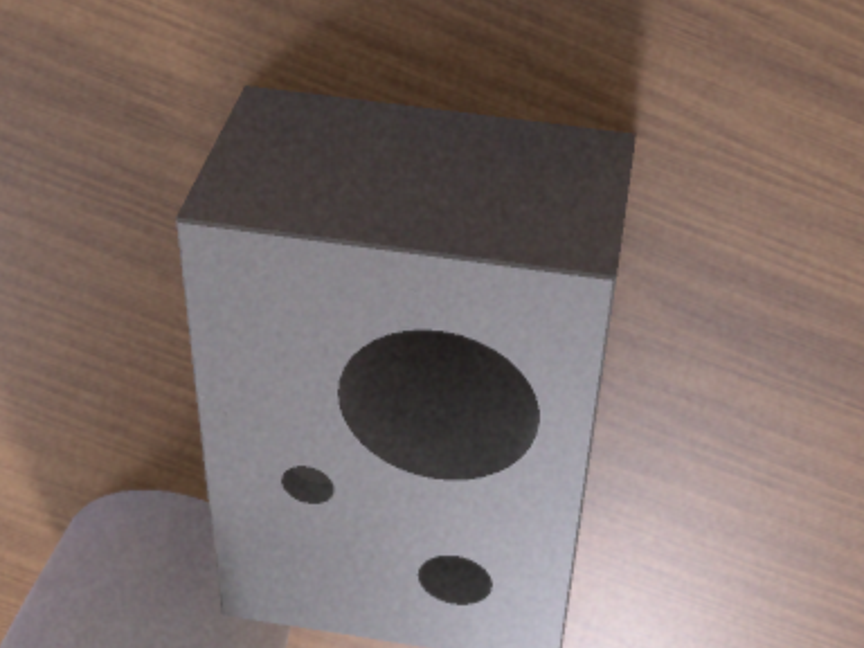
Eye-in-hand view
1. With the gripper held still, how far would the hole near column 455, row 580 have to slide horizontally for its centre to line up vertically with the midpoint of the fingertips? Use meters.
approx. 0.09 metres
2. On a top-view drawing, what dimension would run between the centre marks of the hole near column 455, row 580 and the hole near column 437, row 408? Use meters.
approx. 0.04 metres
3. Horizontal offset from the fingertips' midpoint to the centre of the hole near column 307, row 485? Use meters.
approx. 0.08 metres
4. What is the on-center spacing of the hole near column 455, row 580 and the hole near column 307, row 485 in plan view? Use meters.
approx. 0.03 metres
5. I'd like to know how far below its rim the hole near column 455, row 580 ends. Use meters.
approx. 0.01 metres
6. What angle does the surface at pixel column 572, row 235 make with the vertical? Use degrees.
approx. 0 deg
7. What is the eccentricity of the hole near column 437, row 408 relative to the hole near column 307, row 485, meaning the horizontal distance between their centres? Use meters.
approx. 0.03 metres
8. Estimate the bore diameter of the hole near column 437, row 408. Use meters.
approx. 0.03 metres
